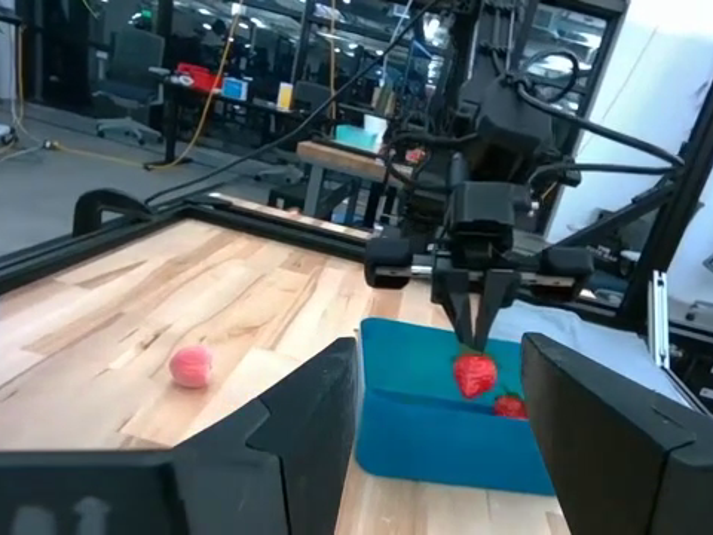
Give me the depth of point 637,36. approx. 3.624 metres
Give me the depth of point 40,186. approx. 3.242 metres
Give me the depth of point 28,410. approx. 0.337 metres
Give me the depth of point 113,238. approx. 0.616 metres
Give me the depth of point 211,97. approx. 3.739 metres
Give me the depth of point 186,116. approx. 4.065 metres
